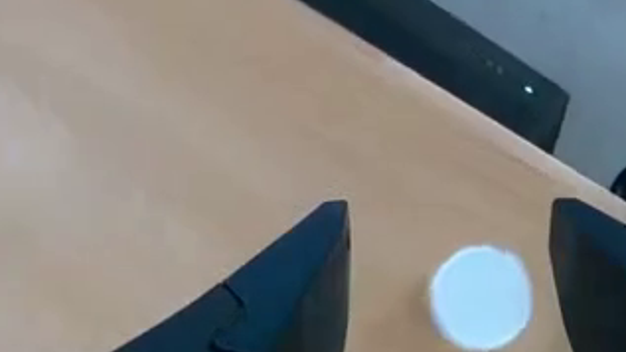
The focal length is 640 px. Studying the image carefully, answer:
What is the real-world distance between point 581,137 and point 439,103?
108.2 cm

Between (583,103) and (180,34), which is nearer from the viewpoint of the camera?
(180,34)

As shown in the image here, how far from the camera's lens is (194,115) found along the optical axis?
0.822 ft

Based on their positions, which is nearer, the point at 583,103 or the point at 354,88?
the point at 354,88

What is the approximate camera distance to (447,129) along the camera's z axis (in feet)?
0.77

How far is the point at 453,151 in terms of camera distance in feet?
0.77

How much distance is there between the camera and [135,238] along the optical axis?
0.24m

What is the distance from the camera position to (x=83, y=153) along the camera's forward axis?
0.25 metres

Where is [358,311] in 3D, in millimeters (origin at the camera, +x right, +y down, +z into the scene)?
(17, 47, 230)

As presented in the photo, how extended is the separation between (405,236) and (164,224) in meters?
0.09

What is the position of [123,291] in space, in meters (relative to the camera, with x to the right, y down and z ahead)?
(-0.066, 0.040, 0.242)

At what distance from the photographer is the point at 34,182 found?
251mm

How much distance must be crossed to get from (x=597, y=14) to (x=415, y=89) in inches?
46.41

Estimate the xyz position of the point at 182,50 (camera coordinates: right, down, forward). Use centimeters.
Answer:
(-5.0, -4.9, 25.5)

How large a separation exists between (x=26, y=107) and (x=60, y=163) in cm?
2.6

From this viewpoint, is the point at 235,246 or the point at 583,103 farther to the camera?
the point at 583,103

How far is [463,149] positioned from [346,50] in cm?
5.9

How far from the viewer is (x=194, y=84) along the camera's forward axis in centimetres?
25.2

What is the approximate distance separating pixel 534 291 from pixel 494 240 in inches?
0.90

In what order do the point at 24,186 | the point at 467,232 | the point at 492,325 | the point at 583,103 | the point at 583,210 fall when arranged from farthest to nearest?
the point at 583,103 → the point at 24,186 → the point at 467,232 → the point at 492,325 → the point at 583,210

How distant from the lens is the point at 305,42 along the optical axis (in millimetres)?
251

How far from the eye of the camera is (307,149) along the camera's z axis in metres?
0.24

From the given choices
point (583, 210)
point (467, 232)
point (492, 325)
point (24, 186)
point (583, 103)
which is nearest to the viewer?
point (583, 210)
